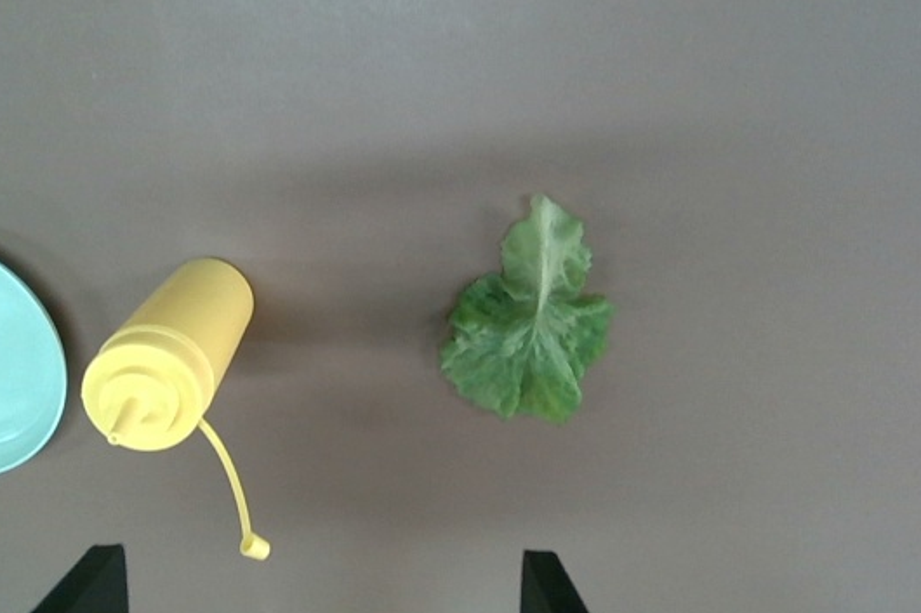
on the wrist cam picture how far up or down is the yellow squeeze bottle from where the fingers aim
Move 11 millimeters up.
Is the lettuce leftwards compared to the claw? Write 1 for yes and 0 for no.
0
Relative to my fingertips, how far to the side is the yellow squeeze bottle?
Roughly 98 millimeters to the left for the yellow squeeze bottle.
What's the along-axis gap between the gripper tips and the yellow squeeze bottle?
Roughly 172 millimeters.
